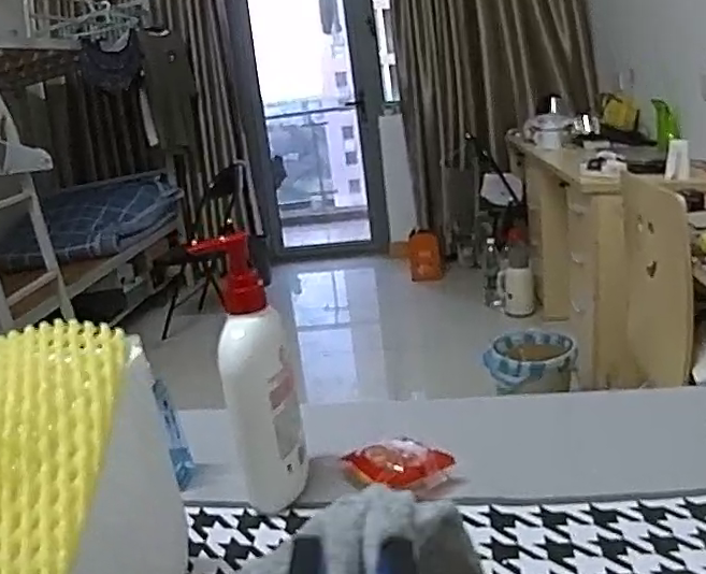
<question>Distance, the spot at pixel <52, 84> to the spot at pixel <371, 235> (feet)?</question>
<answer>7.7 ft</answer>
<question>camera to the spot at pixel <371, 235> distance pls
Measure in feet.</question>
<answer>13.5 ft</answer>
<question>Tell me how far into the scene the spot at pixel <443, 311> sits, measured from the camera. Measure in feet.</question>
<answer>9.9 ft</answer>
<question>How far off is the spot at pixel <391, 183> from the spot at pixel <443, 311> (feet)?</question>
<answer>4.1 ft</answer>
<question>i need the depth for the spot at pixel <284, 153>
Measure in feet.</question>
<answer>13.5 ft</answer>
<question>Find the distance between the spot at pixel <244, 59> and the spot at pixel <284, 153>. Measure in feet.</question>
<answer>2.1 ft</answer>
